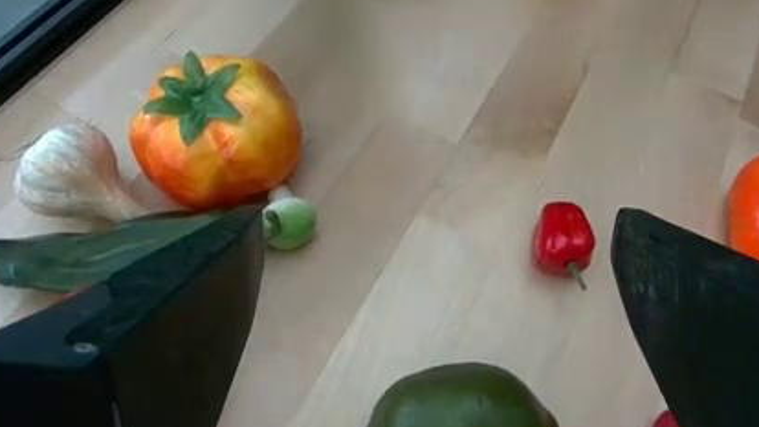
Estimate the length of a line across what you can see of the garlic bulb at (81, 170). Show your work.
Real span: about 4.6 cm
Opposite edges: (78, 216), (86, 123)
Apparent span = sqrt((86 - 78)^2 + (216 - 123)^2) = 93 px
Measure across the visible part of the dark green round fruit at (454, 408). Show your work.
Real span: about 6.7 cm
Opposite edges: (374, 408), (545, 408)
Apparent span = 545 - 374 = 171 px
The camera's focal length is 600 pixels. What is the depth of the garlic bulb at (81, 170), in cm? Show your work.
Distance from the camera = focal length * real span / apparent span = 600 * 4.6 / 93 = 29.7 cm
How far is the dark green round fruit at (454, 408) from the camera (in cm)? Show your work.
Distance from the camera = focal length * real span / apparent span = 600 * 6.7 / 171 = 23.5 cm
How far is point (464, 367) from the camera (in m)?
0.249
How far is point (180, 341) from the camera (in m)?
0.072
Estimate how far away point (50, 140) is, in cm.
28.1
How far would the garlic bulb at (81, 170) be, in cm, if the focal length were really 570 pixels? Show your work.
Distance from the camera = focal length * real span / apparent span = 570 * 4.6 / 93 = 28.2 cm
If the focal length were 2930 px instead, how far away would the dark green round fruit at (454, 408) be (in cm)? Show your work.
Distance from the camera = focal length * real span / apparent span = 2930 * 6.7 / 171 = 114.8 cm
